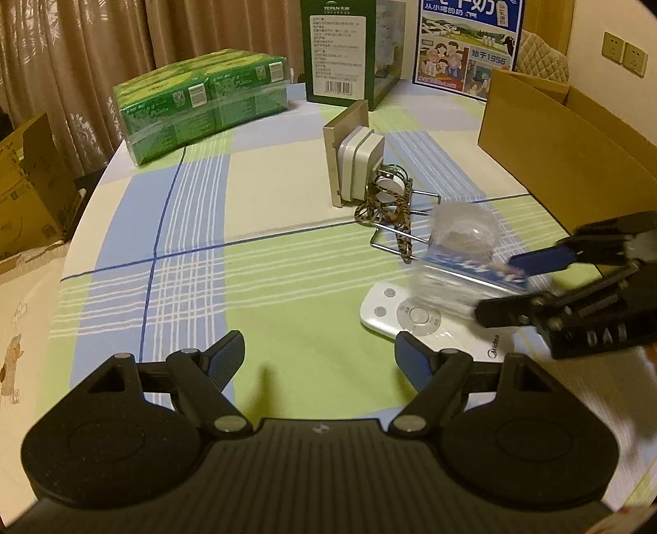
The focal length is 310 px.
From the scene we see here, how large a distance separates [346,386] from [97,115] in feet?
5.349

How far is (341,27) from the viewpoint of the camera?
1.220 ft

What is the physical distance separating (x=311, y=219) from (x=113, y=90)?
0.473m

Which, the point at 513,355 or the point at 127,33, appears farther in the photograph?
the point at 127,33

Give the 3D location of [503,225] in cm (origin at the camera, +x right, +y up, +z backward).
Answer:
(19.4, 3.8, -28.3)

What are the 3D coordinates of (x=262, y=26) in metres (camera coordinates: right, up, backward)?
(-0.256, 1.031, -1.036)

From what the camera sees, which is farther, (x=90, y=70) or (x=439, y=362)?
(x=90, y=70)

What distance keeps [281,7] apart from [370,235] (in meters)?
1.287

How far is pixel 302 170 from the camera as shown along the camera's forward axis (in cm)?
34.8

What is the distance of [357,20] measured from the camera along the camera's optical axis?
13.96 inches

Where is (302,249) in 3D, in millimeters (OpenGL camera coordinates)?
(-15, 10, -265)

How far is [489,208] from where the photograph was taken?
302mm

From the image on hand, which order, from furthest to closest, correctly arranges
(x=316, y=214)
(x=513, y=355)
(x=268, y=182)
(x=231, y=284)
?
(x=268, y=182)
(x=316, y=214)
(x=231, y=284)
(x=513, y=355)

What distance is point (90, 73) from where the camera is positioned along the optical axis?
0.907 m

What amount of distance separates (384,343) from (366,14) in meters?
0.446

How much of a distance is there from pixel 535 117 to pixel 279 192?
0.321 meters

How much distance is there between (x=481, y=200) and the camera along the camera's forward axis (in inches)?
12.25

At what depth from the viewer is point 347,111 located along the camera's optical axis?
27.0 centimetres

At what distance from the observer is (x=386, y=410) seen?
0.559ft

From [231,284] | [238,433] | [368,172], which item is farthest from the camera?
[368,172]

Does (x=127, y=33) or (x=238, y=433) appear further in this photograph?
(x=127, y=33)

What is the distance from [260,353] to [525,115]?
1.283ft

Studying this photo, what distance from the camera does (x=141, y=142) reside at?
0.348 metres
